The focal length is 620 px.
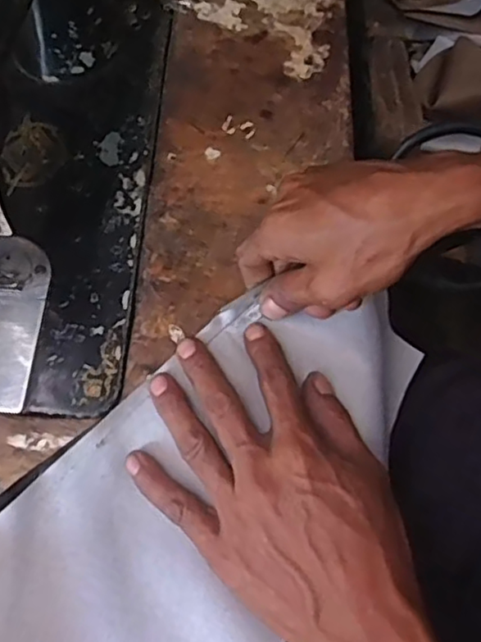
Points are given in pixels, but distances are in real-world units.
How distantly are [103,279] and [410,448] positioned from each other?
274 mm

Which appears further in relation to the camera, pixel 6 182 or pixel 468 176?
pixel 6 182

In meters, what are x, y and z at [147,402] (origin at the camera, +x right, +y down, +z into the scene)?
(-0.058, 0.045, 0.388)

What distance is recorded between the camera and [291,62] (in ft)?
1.578

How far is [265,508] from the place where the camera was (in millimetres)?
335

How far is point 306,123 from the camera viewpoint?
46.3 centimetres

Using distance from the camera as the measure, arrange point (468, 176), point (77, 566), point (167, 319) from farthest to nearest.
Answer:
point (167, 319)
point (77, 566)
point (468, 176)

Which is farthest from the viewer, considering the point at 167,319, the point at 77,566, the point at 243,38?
the point at 243,38

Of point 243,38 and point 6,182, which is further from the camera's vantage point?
point 243,38

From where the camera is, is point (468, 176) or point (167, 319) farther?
point (167, 319)

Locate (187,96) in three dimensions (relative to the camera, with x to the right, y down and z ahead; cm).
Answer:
(-4.3, -18.2, 46.8)

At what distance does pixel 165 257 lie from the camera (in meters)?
0.422

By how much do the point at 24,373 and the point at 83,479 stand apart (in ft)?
0.245

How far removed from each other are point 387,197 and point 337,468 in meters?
0.141

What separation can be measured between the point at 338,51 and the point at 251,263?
0.746 ft

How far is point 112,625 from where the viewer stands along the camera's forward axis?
0.353 m

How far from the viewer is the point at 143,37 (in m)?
0.482

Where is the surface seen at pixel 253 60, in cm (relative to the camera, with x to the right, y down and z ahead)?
(1.0, -21.7, 48.0)

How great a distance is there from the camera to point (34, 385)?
15.27 inches

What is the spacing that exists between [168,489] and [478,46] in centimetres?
82.9

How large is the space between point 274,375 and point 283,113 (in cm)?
21.3

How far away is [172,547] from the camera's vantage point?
0.365 meters

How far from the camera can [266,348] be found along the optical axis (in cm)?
38.4
